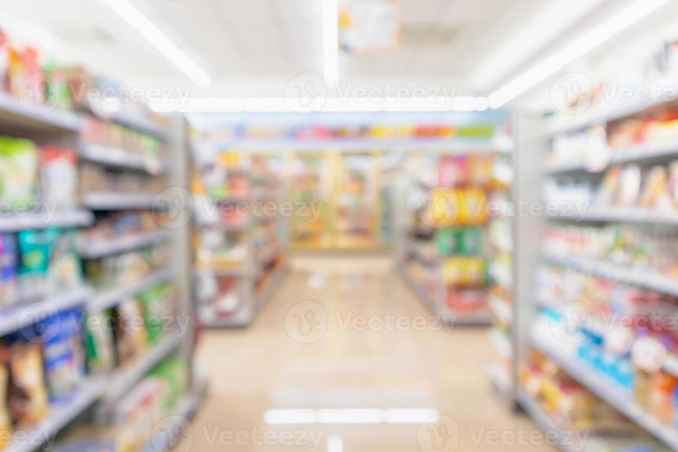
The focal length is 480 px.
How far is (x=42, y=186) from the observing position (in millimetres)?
1922

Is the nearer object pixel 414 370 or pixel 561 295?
pixel 561 295

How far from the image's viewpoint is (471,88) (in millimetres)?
9521

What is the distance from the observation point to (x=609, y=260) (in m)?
2.52

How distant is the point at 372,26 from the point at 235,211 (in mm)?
2646

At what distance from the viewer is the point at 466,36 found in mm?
6959

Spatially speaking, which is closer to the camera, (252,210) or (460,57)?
(252,210)

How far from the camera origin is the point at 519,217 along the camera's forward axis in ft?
10.5

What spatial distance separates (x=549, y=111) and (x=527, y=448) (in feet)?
7.03

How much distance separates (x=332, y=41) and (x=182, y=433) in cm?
540

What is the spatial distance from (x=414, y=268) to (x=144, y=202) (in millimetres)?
5483

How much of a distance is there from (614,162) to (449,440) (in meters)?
1.83

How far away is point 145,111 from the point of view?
300cm

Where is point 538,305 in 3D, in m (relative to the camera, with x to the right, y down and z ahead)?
(1.37, 0.55, 3.31)

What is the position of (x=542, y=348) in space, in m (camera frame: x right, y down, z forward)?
(1.33, 0.80, 3.14)

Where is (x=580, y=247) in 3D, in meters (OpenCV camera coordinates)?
(1.40, 0.12, 2.79)

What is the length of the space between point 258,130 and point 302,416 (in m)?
7.91

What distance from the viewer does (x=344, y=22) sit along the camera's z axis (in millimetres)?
4291

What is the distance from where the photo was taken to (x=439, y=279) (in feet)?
18.7

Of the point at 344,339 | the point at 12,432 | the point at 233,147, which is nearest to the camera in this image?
the point at 12,432

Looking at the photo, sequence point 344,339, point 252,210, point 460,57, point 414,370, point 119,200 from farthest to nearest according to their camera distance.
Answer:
1. point 460,57
2. point 252,210
3. point 344,339
4. point 414,370
5. point 119,200

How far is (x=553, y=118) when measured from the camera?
125 inches

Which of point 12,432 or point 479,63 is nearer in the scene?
point 12,432
